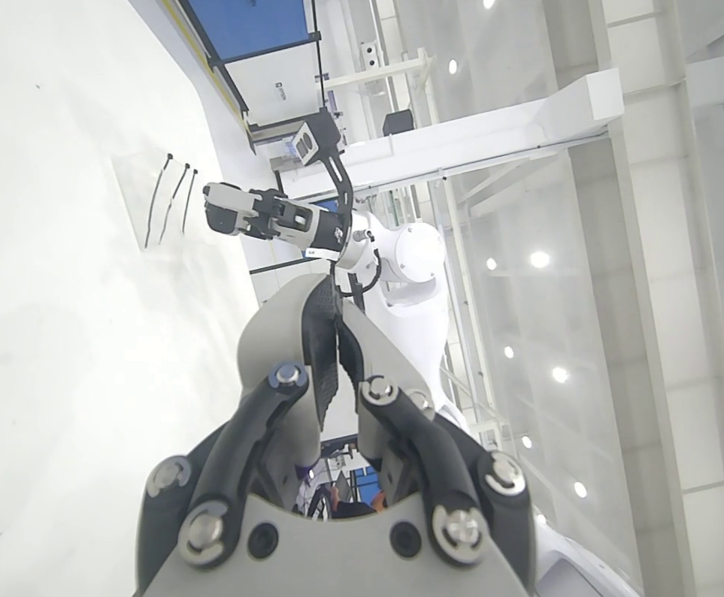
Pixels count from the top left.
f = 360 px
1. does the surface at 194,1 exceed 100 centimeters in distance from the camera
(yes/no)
yes
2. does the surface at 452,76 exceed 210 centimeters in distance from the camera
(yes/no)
yes
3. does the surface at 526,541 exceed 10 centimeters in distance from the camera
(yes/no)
no
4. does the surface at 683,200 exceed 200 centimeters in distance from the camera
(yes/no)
yes
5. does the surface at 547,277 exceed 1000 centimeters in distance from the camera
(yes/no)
no
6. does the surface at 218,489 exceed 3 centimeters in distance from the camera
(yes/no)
yes
